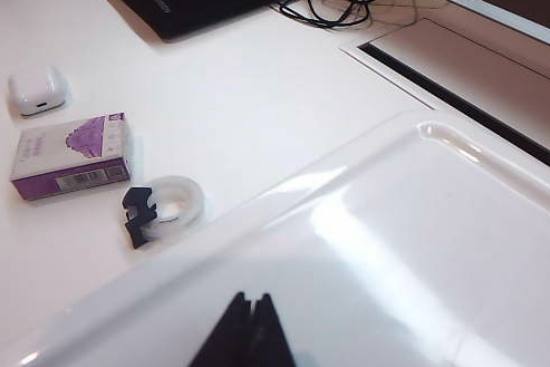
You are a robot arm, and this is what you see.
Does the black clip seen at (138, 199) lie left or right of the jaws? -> Hmm, left.
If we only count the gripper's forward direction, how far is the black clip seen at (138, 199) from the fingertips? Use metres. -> 0.192 metres.
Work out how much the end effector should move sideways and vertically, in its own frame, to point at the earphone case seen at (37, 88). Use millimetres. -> In gripper coordinates, pointing the fingers straight at the earphone case seen at (37, 88) calls for a shift of 224 millimetres left and 125 millimetres down.
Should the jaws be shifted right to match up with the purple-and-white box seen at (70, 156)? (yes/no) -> No.
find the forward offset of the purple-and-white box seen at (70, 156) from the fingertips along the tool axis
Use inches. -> 8.7 inches more.
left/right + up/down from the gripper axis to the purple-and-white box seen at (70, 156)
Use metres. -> The gripper should go 0.155 metres left and 0.125 metres down.
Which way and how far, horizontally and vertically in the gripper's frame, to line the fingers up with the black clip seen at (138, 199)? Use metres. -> Aligning the claw with the black clip seen at (138, 199) in the end effector's frame takes 0.102 metres left and 0.138 metres down.
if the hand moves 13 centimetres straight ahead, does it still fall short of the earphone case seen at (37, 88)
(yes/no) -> Yes.
